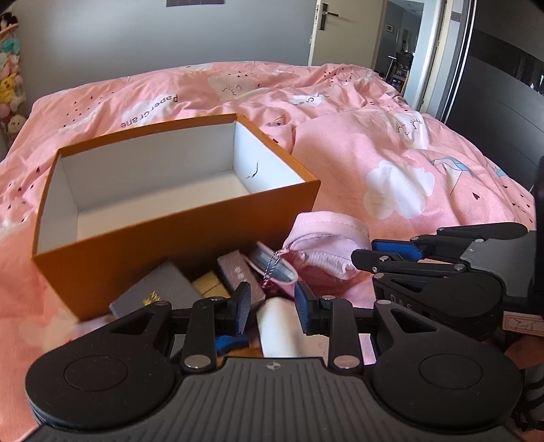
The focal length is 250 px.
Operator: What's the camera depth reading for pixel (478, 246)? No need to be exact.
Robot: About 13 cm
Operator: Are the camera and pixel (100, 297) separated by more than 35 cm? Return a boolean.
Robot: False
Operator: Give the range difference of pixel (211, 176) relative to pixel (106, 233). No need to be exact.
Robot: About 27 cm
